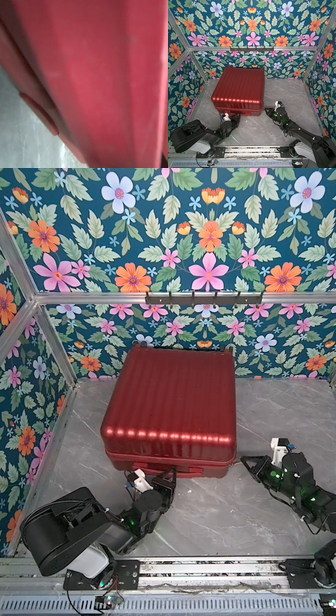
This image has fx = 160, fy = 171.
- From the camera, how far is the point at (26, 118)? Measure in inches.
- 5.0 inches
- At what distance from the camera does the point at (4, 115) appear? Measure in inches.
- 4.5 inches
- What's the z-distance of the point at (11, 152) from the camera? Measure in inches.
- 4.8 inches
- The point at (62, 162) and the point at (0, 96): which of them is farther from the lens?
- the point at (62, 162)
